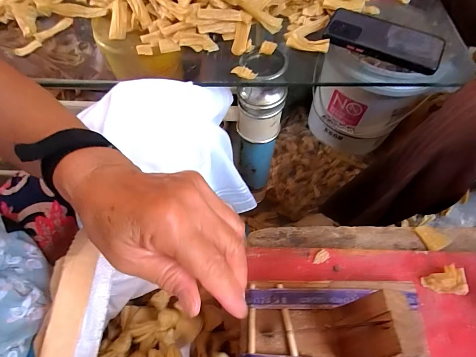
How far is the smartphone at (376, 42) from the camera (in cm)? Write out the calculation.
Opposite edges: (328, 23), (441, 60)
Real size across the line of sight ≈ 17.7 cm
Apparent size = sqrt((441 - 328)^2 + (60 - 23)^2) = 119 px
Focal length ≈ 300 px
Depth = focal length * real size / apparent size = 300 * 17.7 / 119 = 44.6 cm
